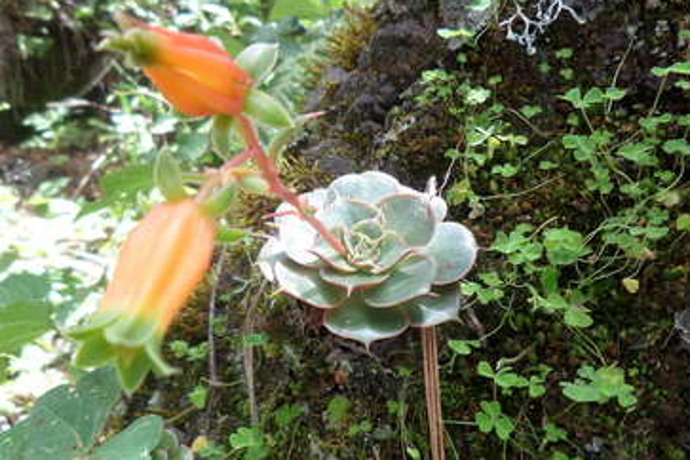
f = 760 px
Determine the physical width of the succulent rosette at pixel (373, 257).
6.6 centimetres
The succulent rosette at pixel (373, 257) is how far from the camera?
24.9 centimetres
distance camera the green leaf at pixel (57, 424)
27.2 centimetres
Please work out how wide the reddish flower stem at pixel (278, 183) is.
0.4 centimetres
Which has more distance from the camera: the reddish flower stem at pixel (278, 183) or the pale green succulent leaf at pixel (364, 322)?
the pale green succulent leaf
